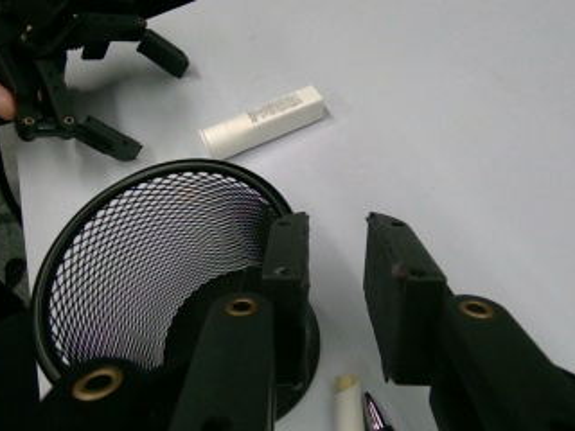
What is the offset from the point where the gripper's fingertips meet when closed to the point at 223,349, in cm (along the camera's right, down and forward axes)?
(-2.2, 1.5, -5.0)

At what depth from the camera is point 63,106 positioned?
0.850 feet

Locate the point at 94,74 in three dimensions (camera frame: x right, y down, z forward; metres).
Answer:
(-0.178, -0.130, 0.362)

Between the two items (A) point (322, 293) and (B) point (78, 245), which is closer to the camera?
(B) point (78, 245)

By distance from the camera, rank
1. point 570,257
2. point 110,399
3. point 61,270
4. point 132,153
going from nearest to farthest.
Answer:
point 110,399 → point 61,270 → point 570,257 → point 132,153

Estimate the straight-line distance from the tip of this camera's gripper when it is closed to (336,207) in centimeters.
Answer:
13.5

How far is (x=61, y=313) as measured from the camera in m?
0.136

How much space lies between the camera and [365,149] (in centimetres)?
26.7

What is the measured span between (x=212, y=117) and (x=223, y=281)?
0.146 m

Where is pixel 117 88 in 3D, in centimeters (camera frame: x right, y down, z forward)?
(-14.9, -11.1, 34.6)

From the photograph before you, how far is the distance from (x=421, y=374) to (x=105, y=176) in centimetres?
27.4

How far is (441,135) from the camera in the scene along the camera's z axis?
0.866 feet

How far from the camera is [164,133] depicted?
306 mm

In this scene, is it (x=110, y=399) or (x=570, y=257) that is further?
(x=570, y=257)

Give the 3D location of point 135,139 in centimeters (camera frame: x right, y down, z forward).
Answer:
(-11.8, -6.0, 30.7)

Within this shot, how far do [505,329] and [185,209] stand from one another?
0.132 m

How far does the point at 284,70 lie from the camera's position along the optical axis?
0.324 metres

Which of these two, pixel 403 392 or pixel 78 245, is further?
pixel 403 392

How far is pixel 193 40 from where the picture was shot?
14.50 inches

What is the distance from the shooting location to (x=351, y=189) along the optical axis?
25.1 centimetres

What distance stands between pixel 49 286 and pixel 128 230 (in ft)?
0.116

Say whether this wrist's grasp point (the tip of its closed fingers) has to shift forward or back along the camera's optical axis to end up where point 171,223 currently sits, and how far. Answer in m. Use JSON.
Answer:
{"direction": "forward", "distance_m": 0.059}

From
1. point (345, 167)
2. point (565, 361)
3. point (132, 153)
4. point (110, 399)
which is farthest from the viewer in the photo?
point (132, 153)

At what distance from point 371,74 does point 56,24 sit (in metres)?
0.225

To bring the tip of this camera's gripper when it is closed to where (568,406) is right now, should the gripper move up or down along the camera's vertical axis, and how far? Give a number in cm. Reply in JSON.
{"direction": "down", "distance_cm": 1.8}

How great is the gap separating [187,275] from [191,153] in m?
0.119

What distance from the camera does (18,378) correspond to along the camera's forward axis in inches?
11.71
